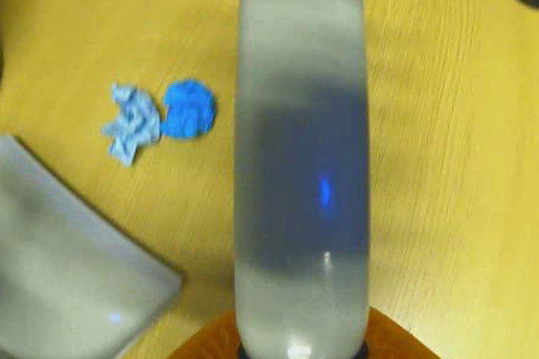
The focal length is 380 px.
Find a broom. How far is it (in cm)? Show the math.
Pixel: (301, 169)
Edge pixels: (235, 264), (369, 264)
Size in pixels = 369 - 235 = 134 px
Real size ≈ 3.5 cm
Distance from the camera = focal length · real size / size in pixels = 380 · 3.5 / 134 = 9.9 cm
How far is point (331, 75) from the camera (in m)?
0.100
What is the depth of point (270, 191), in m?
0.095
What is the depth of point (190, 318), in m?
0.200
